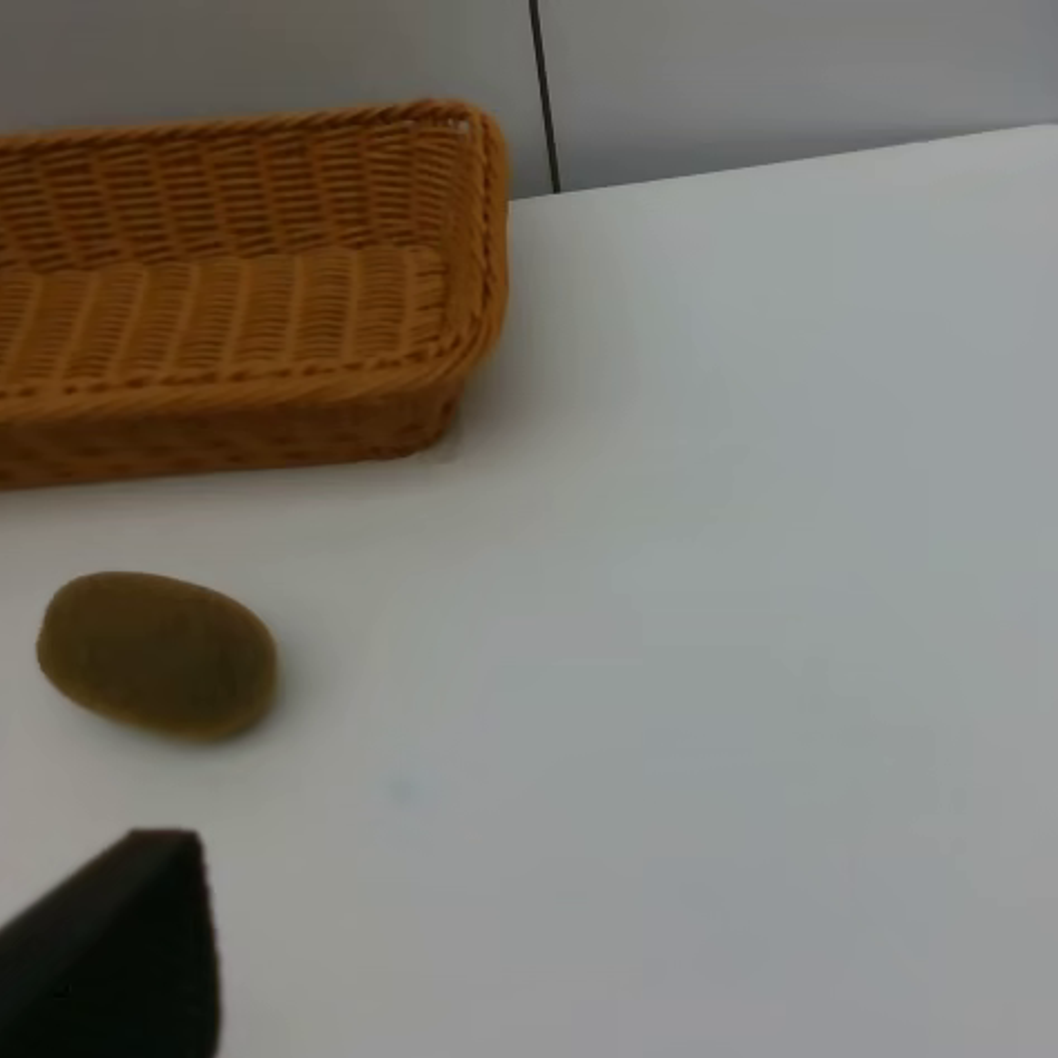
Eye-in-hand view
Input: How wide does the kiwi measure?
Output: 49 millimetres.
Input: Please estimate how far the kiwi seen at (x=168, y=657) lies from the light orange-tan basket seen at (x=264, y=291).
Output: 251 millimetres.
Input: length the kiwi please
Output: 75 millimetres.
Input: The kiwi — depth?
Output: 430 millimetres.
